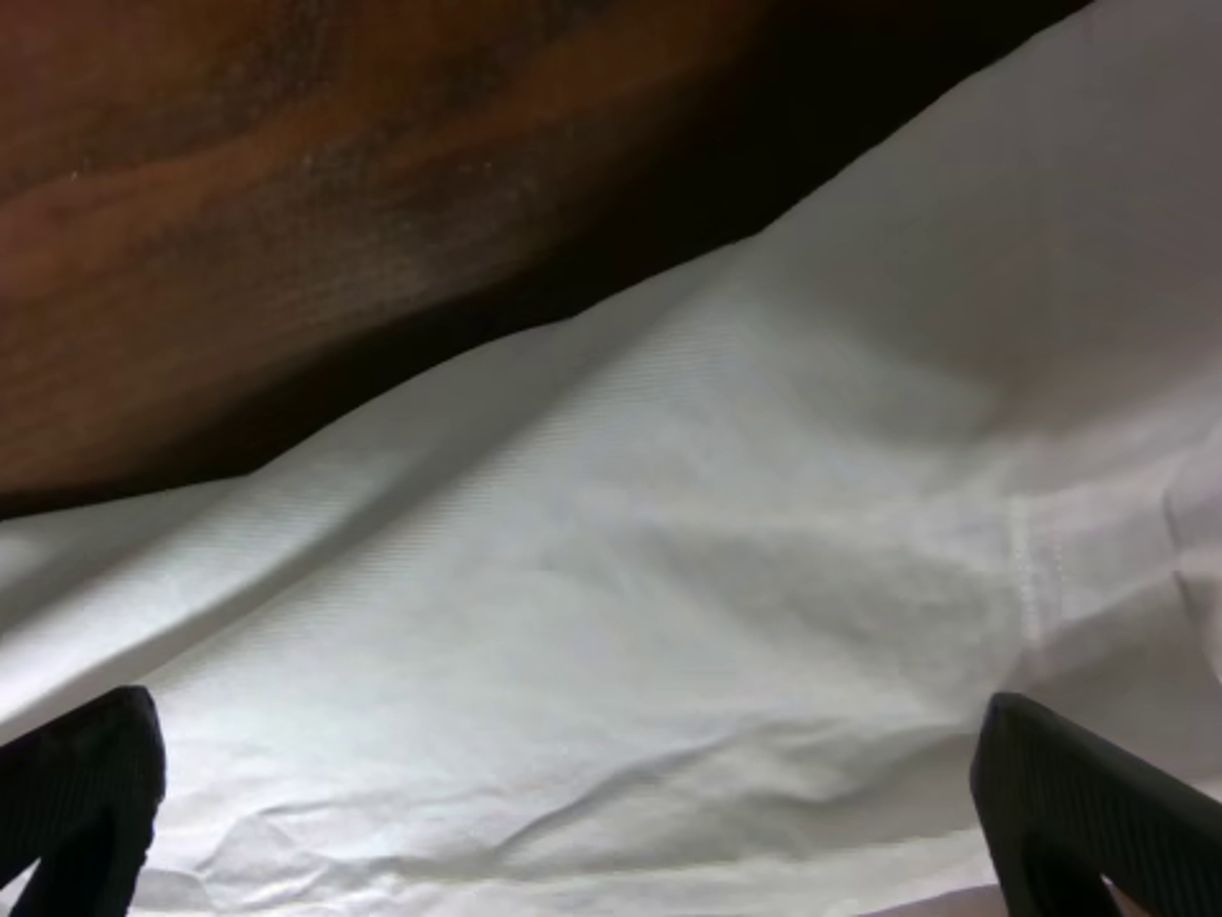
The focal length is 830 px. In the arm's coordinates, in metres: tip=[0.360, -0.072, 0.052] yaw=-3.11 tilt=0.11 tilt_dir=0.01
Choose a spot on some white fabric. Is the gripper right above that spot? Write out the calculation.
White fabric: pixel (576, 645)
Spot straight below the gripper: (599, 547)
Error right in the image ~ -0.004 m
Error up in the image ~ -0.023 m
Image right, in the arm's axes = (cos(yaw), sin(yaw)) = (cos(-3.11), sin(-3.11)) = (-1.000, -0.032)
Image up, in the arm's axes = (-sin(yaw), cos(yaw)) = (0.032, -1.000)
Move = error right * image right + error up * image up = -0.004 * (-1.000, -0.032) + (-0.023) * (0.032, -1.000) = (0.003, 0.023) m
Target = tip + move = (0.360, -0.072) + (0.003, 0.023) = (0.363, -0.049) m
Length of the move = sqrt(0.003**2 + 0.023**2) = 0.023 m
Lined up (within 0.02 m)? 0.023 >= 0.02, so no
